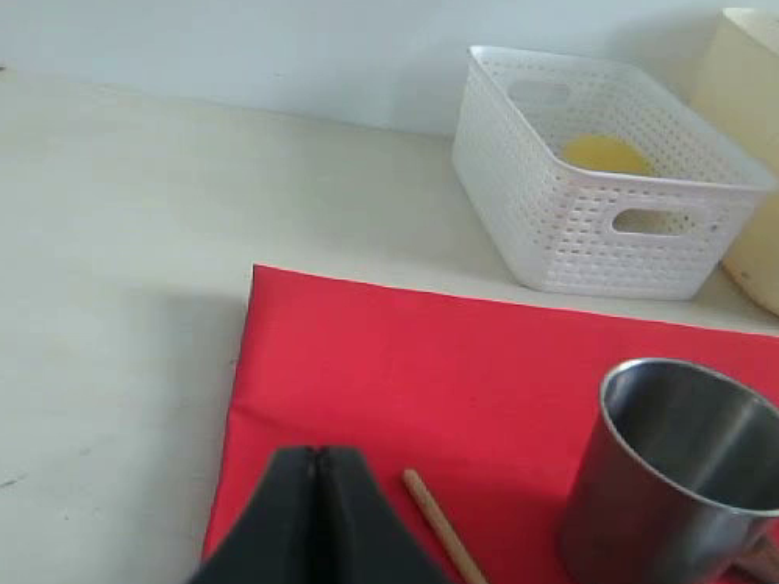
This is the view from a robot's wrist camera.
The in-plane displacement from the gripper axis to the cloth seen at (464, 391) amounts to 3 inches to the right and 4 inches down.
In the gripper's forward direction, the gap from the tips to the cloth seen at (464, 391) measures 10 inches.
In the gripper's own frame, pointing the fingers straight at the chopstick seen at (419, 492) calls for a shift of 2 inches to the right and 5 inches down.
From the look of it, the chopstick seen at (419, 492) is 13 inches from the camera.
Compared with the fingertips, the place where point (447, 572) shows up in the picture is lower.
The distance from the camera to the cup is 13 inches.
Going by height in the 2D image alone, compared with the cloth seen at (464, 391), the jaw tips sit lower.
